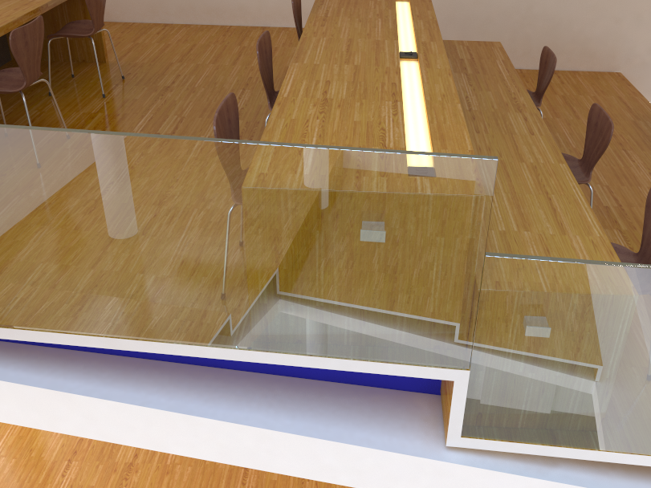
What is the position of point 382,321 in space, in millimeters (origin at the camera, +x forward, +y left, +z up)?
(2343, -189, -256)

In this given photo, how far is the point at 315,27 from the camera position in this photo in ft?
13.1

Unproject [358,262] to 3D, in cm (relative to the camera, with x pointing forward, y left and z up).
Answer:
(224, -10, -6)

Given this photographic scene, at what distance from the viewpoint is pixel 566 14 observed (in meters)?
6.29

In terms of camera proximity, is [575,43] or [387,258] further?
[575,43]

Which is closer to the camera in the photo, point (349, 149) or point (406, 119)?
point (349, 149)

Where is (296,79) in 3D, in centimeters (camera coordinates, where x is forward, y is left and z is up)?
(318, 13, 73)

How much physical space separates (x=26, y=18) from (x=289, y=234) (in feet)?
9.43

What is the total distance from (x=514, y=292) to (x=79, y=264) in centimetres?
143

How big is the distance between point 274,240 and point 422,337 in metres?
0.59

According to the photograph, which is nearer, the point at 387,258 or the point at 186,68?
the point at 387,258

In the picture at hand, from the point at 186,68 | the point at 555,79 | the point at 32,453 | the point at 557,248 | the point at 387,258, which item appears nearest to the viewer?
the point at 387,258

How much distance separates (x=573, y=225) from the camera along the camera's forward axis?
8.75ft

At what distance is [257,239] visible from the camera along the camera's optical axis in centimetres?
226

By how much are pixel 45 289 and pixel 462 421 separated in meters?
1.53

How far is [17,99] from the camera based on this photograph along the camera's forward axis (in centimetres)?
475

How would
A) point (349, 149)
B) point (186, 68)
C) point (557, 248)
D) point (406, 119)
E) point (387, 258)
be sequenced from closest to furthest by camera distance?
point (349, 149) < point (387, 258) < point (557, 248) < point (406, 119) < point (186, 68)

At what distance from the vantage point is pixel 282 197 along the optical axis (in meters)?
2.17

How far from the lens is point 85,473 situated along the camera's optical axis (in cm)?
558

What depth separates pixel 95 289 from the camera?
8.04 feet

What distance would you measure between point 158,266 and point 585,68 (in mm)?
5361

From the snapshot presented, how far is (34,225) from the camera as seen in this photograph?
2.36m

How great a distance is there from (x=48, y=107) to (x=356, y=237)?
3.15m
